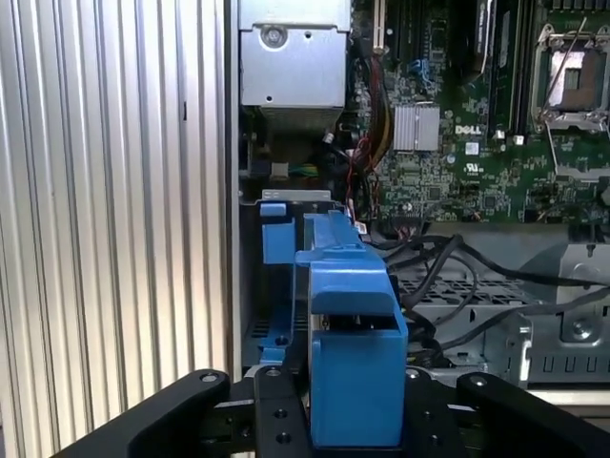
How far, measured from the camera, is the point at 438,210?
0.382m

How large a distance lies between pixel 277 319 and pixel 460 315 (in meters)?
0.155

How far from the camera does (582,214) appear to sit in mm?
385

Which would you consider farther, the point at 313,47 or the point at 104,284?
the point at 104,284

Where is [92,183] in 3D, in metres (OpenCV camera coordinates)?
(-0.216, -0.052, 0.383)

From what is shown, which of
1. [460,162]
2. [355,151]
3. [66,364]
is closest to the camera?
[355,151]

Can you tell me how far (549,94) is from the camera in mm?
358

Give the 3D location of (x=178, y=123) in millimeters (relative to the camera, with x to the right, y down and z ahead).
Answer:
(-127, -112, 382)

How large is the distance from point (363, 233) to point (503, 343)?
14.0 centimetres

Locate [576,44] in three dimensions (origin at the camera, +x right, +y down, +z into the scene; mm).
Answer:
(264, -184, 362)

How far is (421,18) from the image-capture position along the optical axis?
1.164ft

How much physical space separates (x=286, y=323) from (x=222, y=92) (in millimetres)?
237

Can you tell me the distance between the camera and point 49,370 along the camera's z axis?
408mm

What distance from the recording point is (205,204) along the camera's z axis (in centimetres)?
39.2

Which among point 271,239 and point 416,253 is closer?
point 271,239

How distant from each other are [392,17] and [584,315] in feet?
1.036

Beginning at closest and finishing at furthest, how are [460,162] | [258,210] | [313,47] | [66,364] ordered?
[313,47], [258,210], [460,162], [66,364]

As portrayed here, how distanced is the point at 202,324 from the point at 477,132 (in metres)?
0.346

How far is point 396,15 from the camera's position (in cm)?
35.3

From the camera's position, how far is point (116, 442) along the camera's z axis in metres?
0.080

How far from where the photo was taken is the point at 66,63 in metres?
0.369

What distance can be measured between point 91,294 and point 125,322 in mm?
45
